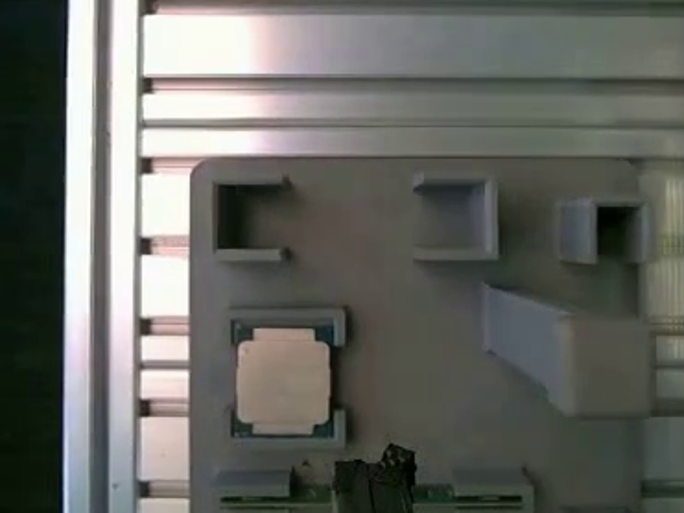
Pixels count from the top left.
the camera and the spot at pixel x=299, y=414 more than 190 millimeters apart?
yep

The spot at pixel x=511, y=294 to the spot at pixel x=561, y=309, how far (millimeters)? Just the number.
70

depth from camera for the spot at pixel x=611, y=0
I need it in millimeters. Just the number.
360

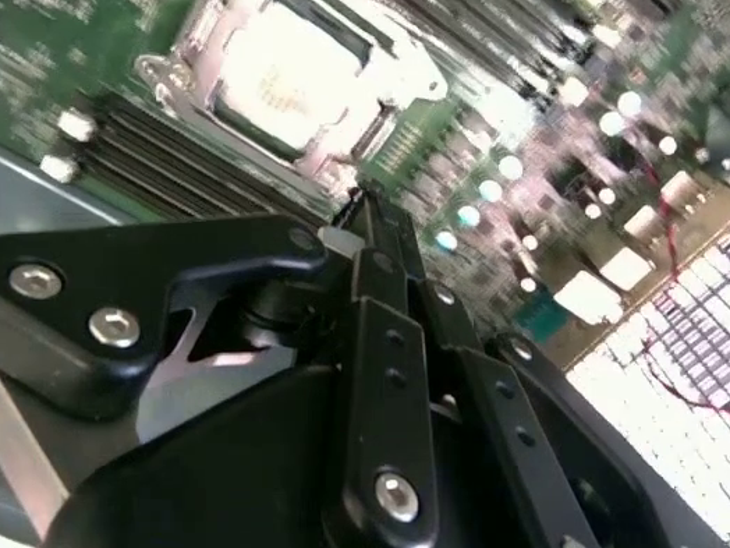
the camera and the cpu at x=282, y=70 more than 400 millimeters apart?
nope

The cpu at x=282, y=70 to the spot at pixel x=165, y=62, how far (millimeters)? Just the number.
46

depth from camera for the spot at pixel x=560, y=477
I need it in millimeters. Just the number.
82

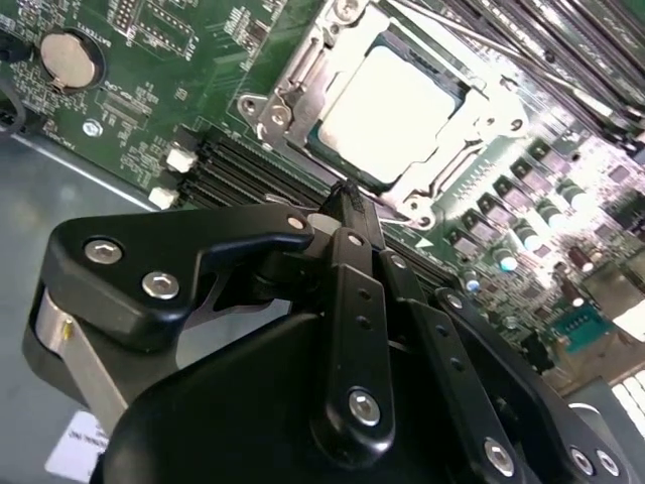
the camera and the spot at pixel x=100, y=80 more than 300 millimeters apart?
nope

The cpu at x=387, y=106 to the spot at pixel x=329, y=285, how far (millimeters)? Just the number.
87

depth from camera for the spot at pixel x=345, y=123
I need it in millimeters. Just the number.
159

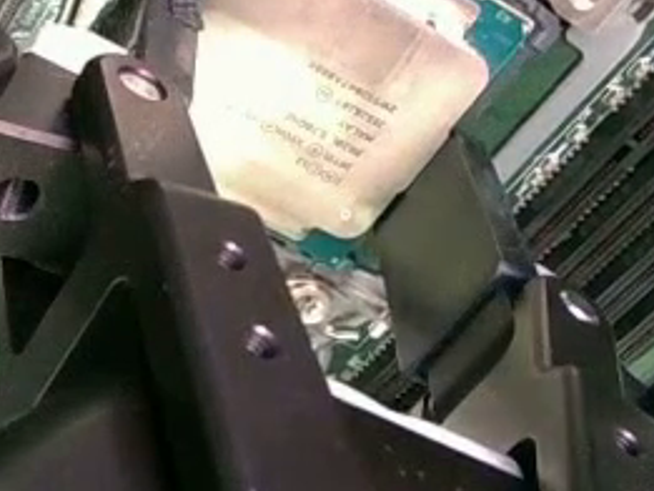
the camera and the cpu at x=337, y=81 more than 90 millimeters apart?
yep

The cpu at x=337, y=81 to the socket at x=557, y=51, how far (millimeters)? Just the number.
35

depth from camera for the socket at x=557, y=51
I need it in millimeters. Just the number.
154

